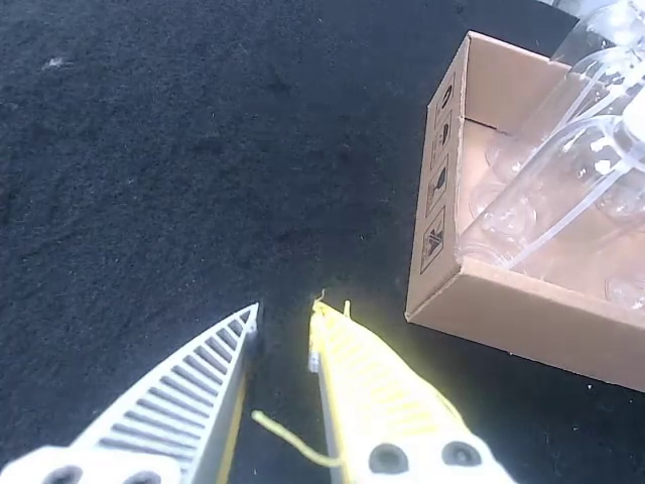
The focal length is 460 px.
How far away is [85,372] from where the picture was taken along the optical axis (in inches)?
6.70

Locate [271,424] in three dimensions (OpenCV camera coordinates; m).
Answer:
(-0.015, 0.071, 0.173)

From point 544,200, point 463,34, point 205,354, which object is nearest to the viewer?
point 205,354

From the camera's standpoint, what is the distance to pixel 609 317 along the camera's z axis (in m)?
0.169

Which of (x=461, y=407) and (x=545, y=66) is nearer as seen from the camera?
(x=461, y=407)

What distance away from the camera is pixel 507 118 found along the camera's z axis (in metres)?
0.273

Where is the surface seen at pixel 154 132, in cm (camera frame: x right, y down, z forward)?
(-8.0, -5.2, 23.5)

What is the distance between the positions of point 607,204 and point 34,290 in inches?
8.58

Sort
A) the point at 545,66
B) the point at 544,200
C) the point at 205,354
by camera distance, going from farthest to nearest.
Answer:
the point at 545,66, the point at 544,200, the point at 205,354

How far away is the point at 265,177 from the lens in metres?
0.232

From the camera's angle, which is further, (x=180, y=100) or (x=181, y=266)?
(x=180, y=100)

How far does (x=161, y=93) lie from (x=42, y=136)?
2.49 inches

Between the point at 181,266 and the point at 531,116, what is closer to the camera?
the point at 181,266

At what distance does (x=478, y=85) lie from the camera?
0.262 metres

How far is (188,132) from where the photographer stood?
239mm

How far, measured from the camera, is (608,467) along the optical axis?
188mm

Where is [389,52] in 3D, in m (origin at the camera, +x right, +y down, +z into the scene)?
(0.052, -0.121, 0.305)

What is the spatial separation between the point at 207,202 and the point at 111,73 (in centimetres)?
10.0

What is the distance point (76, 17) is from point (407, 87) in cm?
20.3

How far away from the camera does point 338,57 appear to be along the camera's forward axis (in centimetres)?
29.3

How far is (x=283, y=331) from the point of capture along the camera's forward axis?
192 mm

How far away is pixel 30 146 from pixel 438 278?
19.5 cm

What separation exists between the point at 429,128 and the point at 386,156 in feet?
0.103
